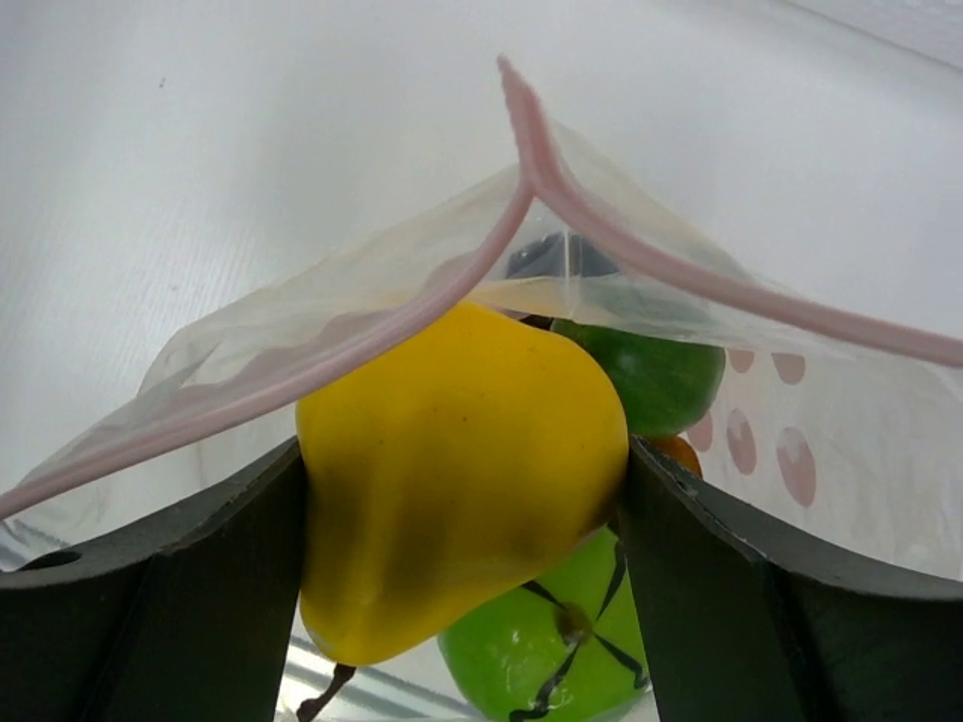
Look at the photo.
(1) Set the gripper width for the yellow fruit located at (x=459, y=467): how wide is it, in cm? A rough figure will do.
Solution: 7 cm
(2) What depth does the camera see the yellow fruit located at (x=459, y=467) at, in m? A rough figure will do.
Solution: 0.12 m
